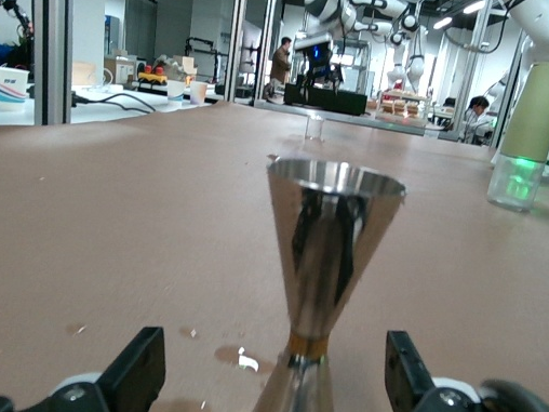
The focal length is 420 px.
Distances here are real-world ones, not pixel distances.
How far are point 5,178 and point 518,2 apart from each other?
3.521 feet

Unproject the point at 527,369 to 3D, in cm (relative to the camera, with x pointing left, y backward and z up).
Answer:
(-15.6, -24.9, -10.1)

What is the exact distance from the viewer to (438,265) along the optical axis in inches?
15.39

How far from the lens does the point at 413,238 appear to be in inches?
18.04

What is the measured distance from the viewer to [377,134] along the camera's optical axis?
148.7cm

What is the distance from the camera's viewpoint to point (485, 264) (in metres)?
0.411

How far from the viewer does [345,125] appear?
63.78 inches

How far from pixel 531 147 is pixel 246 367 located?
2.005 feet

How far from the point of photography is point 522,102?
0.636 metres

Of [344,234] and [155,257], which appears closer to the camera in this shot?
[344,234]

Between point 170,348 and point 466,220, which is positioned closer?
point 170,348

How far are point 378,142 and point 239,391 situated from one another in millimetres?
1161

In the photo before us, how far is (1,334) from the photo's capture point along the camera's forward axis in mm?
223

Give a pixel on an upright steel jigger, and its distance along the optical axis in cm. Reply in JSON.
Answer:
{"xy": [324, 257], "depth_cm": 12.9}

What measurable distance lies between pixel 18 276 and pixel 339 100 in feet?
7.541

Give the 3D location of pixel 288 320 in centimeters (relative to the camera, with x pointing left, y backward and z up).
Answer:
(-0.9, -26.9, -7.3)

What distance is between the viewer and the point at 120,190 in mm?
475

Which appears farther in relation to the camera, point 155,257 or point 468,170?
point 468,170
